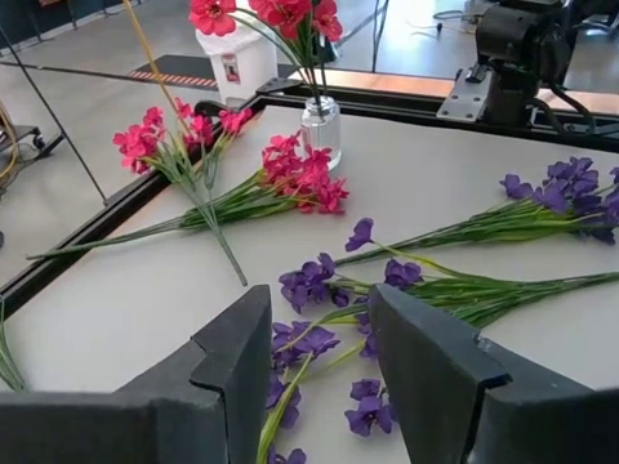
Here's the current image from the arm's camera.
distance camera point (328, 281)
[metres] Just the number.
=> 0.366
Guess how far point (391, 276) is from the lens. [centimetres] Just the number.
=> 38.0
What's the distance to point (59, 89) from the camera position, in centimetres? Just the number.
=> 337.4
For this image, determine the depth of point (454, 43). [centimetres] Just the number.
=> 322.3
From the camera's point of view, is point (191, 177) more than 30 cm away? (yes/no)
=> Yes
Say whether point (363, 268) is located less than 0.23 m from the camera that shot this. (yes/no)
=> No
